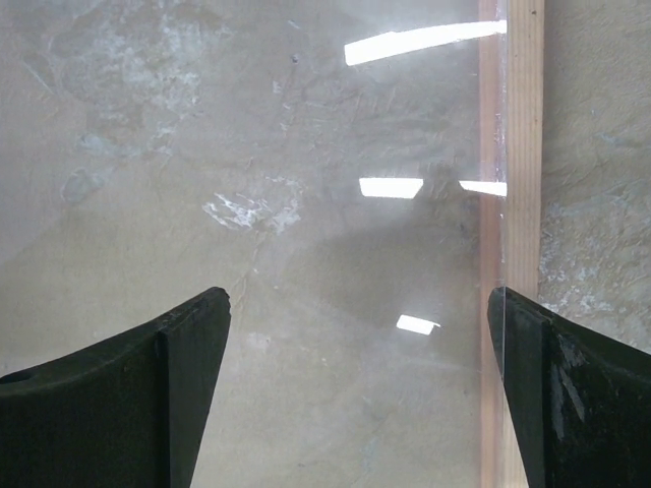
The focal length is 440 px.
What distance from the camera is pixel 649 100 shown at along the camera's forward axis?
157mm

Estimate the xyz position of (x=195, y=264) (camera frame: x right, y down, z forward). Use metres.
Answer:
(-0.061, 0.010, 0.214)

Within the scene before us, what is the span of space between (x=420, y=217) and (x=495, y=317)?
6.0cm

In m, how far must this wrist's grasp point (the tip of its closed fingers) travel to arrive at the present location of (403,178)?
0.061

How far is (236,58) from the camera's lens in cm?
19.1

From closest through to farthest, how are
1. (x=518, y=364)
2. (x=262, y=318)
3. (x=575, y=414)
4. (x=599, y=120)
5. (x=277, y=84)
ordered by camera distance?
(x=575, y=414), (x=518, y=364), (x=599, y=120), (x=277, y=84), (x=262, y=318)

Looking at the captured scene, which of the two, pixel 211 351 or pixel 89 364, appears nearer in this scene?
pixel 89 364

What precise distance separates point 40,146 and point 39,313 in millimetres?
86

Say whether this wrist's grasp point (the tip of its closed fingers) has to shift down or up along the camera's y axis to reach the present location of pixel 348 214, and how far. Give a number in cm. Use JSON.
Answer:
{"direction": "up", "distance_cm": 3.1}

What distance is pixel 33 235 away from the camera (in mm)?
232

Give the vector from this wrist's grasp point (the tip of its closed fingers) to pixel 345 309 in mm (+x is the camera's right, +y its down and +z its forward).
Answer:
(-2, 12, 53)

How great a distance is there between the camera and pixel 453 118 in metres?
0.175

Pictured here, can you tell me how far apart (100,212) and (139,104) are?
0.056m

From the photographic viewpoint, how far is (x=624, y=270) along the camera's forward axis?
0.170m

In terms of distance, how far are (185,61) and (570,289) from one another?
191mm

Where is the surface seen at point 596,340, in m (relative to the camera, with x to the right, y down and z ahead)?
(0.060, 0.021, 0.092)

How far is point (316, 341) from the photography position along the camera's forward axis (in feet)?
0.683

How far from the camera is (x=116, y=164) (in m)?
0.214

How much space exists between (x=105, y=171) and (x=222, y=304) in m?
0.112

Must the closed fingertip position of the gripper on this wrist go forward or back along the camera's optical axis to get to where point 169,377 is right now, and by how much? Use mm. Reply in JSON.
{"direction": "back", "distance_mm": 42}

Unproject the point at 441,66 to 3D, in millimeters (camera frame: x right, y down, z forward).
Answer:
(46, -70, 172)

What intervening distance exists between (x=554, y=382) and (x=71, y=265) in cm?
22.5

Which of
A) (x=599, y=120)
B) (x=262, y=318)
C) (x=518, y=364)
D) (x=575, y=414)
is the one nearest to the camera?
(x=575, y=414)

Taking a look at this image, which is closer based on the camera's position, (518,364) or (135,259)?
(518,364)

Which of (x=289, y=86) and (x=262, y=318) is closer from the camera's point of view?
(x=289, y=86)

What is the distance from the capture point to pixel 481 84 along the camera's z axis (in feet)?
0.558

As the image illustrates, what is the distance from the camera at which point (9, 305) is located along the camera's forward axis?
0.244 m
